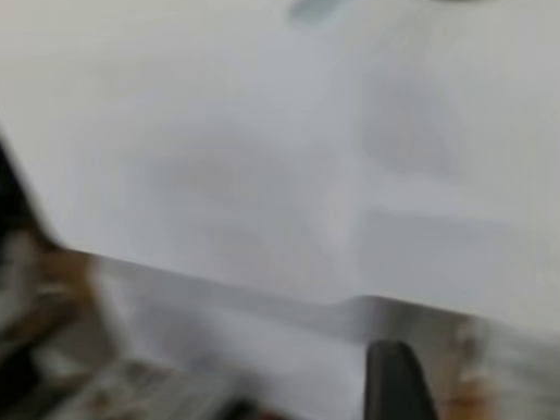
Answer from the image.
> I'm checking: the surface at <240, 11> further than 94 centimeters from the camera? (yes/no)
No.
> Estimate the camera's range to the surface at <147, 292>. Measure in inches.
40.1 inches.
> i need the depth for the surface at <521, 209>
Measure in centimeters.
42.0 centimeters.
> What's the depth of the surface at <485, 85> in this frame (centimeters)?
38.8 centimeters.
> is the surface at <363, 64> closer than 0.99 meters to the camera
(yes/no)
Yes.
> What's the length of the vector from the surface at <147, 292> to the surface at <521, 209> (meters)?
0.708 meters.
